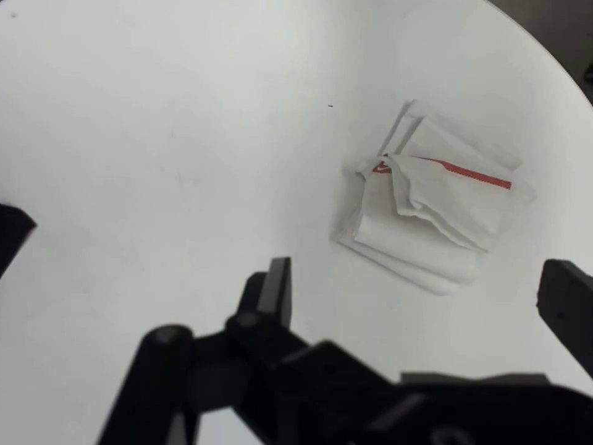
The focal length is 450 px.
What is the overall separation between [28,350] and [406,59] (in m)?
0.525

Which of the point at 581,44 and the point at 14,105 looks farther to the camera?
the point at 581,44

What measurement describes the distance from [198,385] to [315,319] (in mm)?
414

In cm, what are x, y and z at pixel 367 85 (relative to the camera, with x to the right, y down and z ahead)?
(7.2, -13.8, 45.4)

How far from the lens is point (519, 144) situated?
46.4 cm

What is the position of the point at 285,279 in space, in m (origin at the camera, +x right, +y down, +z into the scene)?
(-0.003, 0.017, 0.140)

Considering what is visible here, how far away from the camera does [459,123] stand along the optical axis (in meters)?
0.459

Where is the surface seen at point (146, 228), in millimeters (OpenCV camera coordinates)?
(-161, 6, 500)

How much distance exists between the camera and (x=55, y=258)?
1.682 feet

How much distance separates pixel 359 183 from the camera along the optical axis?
1.567ft

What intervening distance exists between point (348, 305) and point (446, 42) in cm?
29.5

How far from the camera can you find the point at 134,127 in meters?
0.475

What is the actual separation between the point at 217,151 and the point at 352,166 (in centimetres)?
14.1

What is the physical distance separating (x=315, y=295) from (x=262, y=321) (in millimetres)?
398

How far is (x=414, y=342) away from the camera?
52.0 cm

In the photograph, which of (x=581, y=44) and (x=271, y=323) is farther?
(x=581, y=44)

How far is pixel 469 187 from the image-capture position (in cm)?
43.6

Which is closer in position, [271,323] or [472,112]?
[271,323]

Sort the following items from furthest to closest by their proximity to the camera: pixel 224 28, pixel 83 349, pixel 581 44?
pixel 581 44 → pixel 83 349 → pixel 224 28

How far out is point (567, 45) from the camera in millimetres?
1142

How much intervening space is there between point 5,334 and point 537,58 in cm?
64.9

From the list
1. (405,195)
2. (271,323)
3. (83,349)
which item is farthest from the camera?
(83,349)

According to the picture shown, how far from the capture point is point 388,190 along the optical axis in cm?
46.3
